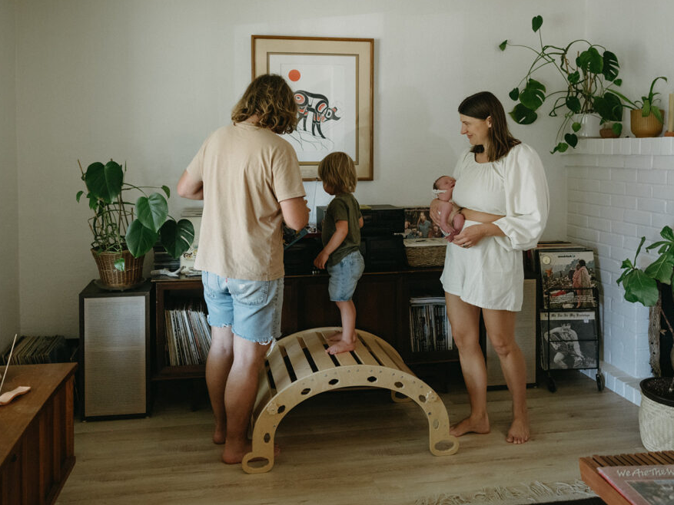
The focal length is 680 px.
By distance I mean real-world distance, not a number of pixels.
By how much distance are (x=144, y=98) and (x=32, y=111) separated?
1.92 ft

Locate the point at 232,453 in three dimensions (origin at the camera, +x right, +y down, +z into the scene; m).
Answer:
(-0.45, 0.86, 2.91)

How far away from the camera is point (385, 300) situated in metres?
3.63

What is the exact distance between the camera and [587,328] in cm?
380

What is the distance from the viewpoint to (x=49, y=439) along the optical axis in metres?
2.32

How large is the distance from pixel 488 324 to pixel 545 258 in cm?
92

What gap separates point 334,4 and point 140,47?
3.66 ft

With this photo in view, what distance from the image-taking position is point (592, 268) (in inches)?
151

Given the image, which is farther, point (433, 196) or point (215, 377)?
point (433, 196)

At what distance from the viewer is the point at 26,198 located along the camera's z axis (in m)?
3.70

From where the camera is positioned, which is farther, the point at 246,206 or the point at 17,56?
the point at 17,56

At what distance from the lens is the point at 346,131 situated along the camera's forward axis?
12.9 ft

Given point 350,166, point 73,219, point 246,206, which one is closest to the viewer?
point 246,206

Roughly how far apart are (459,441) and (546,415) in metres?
0.58

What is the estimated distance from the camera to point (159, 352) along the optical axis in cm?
346

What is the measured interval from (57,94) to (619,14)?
10.4ft

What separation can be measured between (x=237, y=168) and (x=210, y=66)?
141 cm

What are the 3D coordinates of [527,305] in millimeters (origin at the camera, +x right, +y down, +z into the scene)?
(1054, 295, 3729)

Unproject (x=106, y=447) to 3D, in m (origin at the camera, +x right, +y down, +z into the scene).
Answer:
(-1.04, 0.88, 3.08)

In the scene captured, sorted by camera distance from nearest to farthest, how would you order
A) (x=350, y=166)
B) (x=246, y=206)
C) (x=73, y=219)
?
1. (x=246, y=206)
2. (x=350, y=166)
3. (x=73, y=219)

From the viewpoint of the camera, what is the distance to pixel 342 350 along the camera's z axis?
3154mm

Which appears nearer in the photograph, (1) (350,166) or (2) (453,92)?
(1) (350,166)

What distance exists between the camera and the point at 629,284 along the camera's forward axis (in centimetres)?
312
